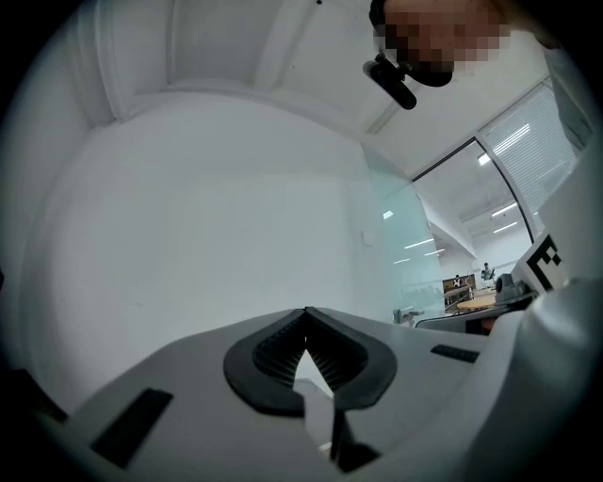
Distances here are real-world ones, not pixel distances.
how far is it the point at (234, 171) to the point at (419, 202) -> 170.2 centimetres
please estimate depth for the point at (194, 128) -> It's 59.7 centimetres away.
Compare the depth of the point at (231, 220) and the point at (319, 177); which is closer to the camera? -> Looks like the point at (231, 220).
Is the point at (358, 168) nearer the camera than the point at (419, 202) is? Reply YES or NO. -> YES
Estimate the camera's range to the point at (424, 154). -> 124.3 centimetres from the camera.
